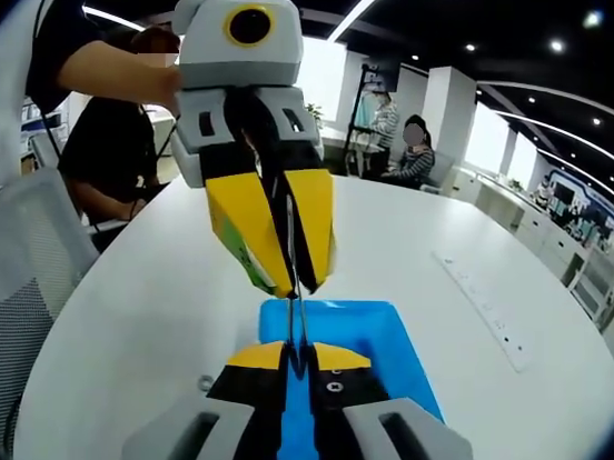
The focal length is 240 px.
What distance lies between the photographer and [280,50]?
11.1 centimetres

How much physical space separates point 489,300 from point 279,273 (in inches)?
16.26

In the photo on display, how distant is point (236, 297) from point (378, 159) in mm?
2348

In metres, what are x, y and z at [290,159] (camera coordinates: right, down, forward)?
(-0.007, -0.031, 0.100)

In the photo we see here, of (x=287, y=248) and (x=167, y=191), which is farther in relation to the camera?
(x=167, y=191)

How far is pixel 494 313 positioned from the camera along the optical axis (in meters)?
0.273

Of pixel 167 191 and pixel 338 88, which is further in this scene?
pixel 338 88

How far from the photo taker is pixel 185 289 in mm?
237

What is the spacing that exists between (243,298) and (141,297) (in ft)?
0.393

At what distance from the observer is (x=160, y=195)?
0.441 meters

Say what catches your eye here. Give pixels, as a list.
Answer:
- tweezers (296, 320)

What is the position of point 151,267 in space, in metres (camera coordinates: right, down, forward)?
(-0.199, 0.046, 0.252)

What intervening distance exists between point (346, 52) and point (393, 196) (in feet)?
14.050

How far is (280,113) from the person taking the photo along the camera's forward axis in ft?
0.389

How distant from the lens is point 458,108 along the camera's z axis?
3.108m

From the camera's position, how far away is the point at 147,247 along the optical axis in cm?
28.4

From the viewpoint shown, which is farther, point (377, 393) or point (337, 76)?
point (337, 76)

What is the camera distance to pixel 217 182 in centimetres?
8.1
